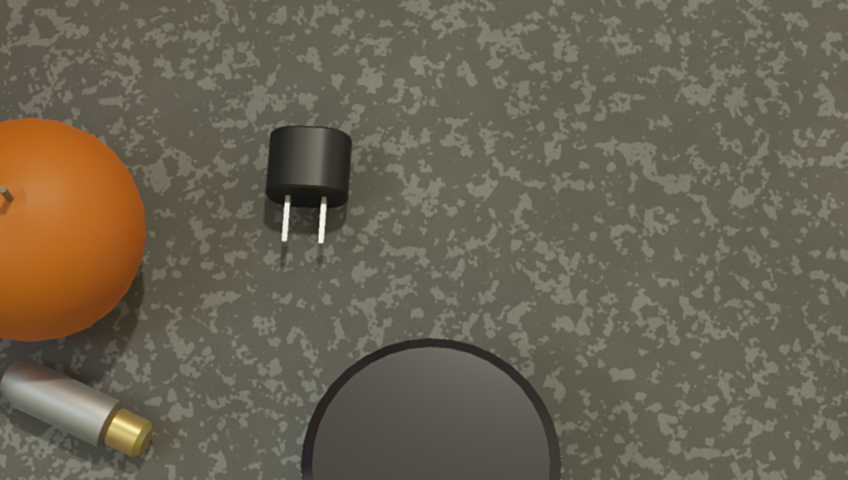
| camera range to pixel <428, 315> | 647 millimeters |
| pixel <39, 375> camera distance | 626 millimeters |
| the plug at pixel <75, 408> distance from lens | 622 millimeters |
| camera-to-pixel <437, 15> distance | 680 millimeters |
